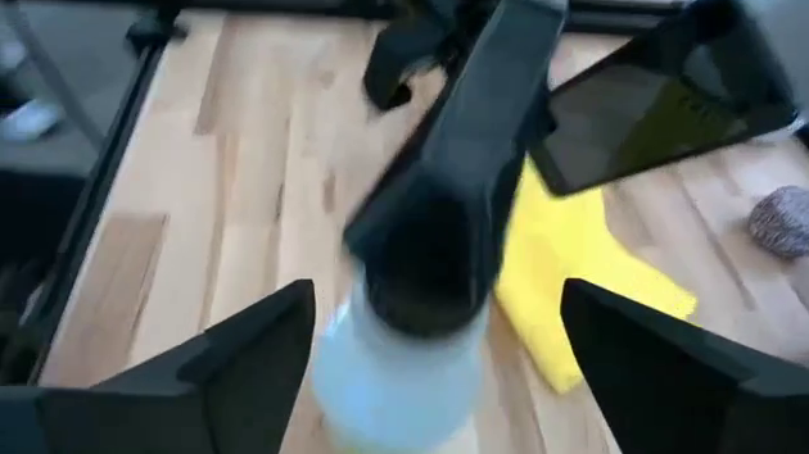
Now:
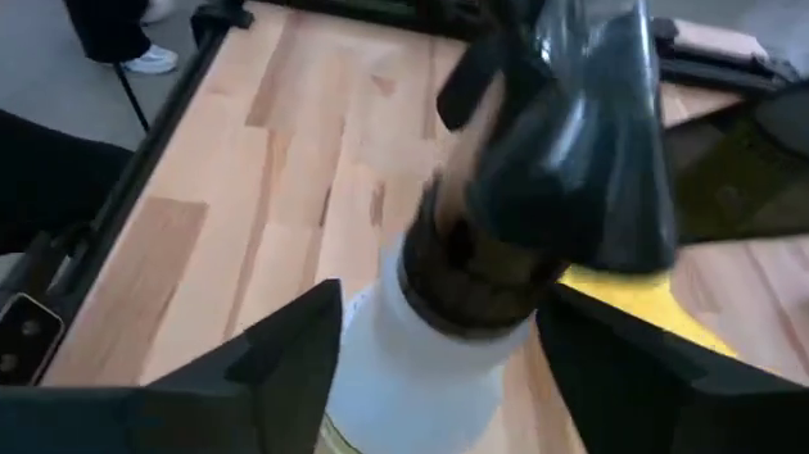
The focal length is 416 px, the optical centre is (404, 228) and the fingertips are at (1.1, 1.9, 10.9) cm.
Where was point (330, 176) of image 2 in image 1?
[281, 172]
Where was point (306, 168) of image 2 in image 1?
[257, 168]
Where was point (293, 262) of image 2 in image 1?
[255, 259]
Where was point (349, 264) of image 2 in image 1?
[309, 253]
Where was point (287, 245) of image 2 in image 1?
[248, 244]
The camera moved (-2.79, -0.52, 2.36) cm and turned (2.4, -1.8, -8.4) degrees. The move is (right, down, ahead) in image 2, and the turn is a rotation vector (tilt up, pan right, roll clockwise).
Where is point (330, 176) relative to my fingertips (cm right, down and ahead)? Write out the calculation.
Same point in image 1: (281, 172)
Lens distortion: small
With the camera's turn undone = (281, 172) rotated by (-2.4, 1.8, 8.4) degrees = (304, 174)
Disparity in x = 304 - 330 = -26 px
Pixels from centre = 304 - 404 = -100 px
Depth = (focal length × move right - pixels from centre × move ahead) / disparity = (416 × (-2.79) - (-100) × 2.36) / (-26) = (-1160.64 - (-236)) / (-26) = -924.64 / (-26) = 35.6 cm
Right of the camera = (x - centre x) × depth / focal length = (330 - 404) × 35.6 / 416 = -6.3 cm
Down from the camera = (y - centre y) × depth / focal length = (176 - 228) × 35.6 / 416 = -4.5 cm
Offset = (right, down, depth) - fingertips = (-6.3, -4.5, 35.6) - (1.1, 1.9, 10.9) = (-7.4, -6.4, 24.7) cm
Between the fingers? no
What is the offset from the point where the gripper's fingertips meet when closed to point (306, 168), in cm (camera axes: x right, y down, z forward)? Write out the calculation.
Same point in image 1: (257, 168)
Lens distortion: small
With the camera's turn undone = (257, 168) rotated by (-2.4, 1.8, 8.4) degrees = (281, 167)
Disparity in x = 281 - 306 = -25 px
Pixels from centre = 281 - 404 = -123 px
Depth = (focal length × move right - pixels from centre × move ahead) / disparity = (416 × (-2.79) - (-123) × 2.36) / (-25) = (-1160.64 - (-290.28)) / (-25) = -870.36 / (-25) = 34.8 cm
Right of the camera = (x - centre x) × depth / focal length = (306 - 404) × 34.8 / 416 = -8.2 cm
Down from the camera = (y - centre y) × depth / focal length = (168 - 228) × 34.8 / 416 = -5.0 cm
Offset = (right, down, depth) - fingertips = (-8.2, -5.0, 34.8) - (1.1, 1.9, 10.9) = (-9.3, -6.9, 23.9) cm
Between the fingers? no
